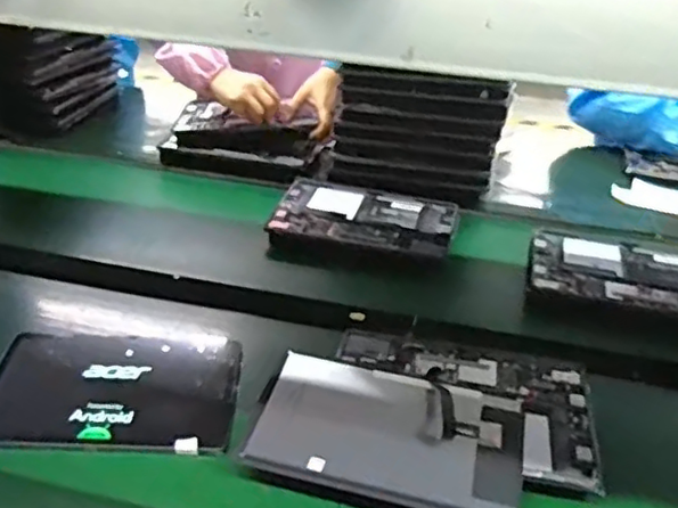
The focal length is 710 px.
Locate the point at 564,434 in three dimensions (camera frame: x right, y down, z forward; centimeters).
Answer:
(21.4, 17.2, 68.6)

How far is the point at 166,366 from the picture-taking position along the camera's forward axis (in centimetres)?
75.6

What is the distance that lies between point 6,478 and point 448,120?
772mm

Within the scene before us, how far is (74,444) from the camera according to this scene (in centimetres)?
67.2

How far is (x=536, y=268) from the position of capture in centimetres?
93.9

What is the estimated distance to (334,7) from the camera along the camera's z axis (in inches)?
14.11

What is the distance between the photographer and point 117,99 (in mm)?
1485

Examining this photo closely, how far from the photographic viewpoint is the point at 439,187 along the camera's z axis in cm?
115.5

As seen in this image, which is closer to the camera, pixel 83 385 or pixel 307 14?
pixel 307 14

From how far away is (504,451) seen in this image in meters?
0.655

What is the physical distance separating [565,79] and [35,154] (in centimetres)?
111.7

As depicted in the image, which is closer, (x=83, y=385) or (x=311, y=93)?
(x=83, y=385)

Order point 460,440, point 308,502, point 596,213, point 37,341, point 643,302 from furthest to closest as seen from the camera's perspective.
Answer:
point 596,213 > point 643,302 > point 37,341 > point 460,440 > point 308,502

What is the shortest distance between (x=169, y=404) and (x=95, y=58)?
87.1 cm

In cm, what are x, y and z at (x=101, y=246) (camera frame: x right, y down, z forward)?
(-41.5, -1.3, 123.1)

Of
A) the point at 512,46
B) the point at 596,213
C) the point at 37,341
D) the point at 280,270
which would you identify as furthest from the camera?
the point at 596,213

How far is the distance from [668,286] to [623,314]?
0.083 metres

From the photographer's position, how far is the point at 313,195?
108.5 cm

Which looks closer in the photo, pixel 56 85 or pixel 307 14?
pixel 307 14

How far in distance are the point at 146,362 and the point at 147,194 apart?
0.521 metres

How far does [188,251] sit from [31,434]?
1.837 ft

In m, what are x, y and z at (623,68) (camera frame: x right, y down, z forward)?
(0.138, -0.090, 0.353)

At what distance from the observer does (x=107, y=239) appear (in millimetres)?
1233
